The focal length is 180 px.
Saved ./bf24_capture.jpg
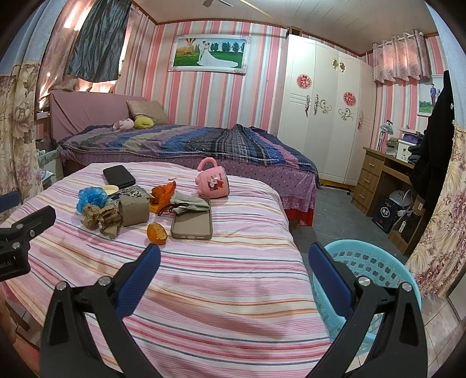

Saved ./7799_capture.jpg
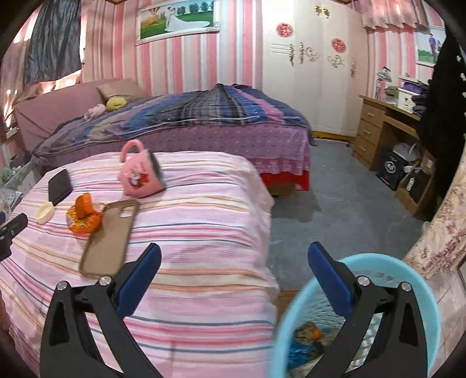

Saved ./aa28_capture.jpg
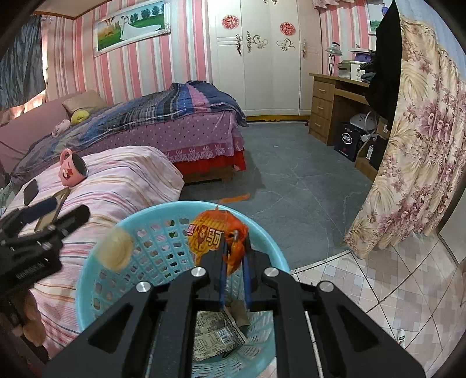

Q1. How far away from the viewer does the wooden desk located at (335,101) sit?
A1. 136.5 cm

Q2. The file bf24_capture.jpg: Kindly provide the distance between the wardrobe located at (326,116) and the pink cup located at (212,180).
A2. 237.0 cm

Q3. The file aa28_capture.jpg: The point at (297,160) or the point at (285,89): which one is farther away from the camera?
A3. the point at (285,89)

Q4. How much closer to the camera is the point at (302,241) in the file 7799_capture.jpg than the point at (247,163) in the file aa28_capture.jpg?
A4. 56.2 cm

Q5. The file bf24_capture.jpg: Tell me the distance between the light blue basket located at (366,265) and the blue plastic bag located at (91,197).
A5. 61.1 cm

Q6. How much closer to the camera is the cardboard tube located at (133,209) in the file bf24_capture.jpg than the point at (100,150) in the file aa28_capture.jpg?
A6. 52.1 cm

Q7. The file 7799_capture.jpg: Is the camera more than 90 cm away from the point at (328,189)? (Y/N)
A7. Y

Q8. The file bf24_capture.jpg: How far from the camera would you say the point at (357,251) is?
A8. 31.1 cm

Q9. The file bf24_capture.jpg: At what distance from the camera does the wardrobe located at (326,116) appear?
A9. 209.8 cm

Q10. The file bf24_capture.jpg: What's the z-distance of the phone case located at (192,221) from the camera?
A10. 33.9 cm

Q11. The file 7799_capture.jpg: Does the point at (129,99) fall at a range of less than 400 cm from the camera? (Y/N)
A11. Y

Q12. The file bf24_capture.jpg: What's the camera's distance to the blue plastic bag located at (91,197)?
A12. 28.2 cm

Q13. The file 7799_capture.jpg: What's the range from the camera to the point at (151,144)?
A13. 81.0 cm

